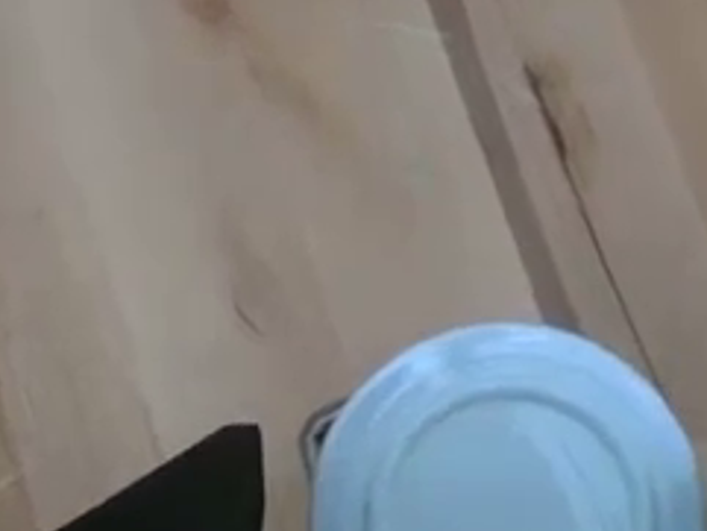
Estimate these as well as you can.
- How far does the camera sit from the point at (189,133)? In millimeters, please. Reply in plain English.
- That's 226 millimeters.
- Report the depth value at the white lid at (506,523). In millimeters, please. Reply in plain English.
- I'd say 103 millimeters.
- What distance separates the point at (429,98) from the camera? In millimeters, please. Reply in plain English.
- I'd say 226 millimeters.
- distance from the white lid at (506,523) to the point at (649,485)? In millimeters, please. Reply in plain English.
- Approximately 17 millimeters.
- Is the point at (262,365) or the point at (649,485) the nearer one? Reply in plain English.
- The point at (649,485) is nearer the lens.
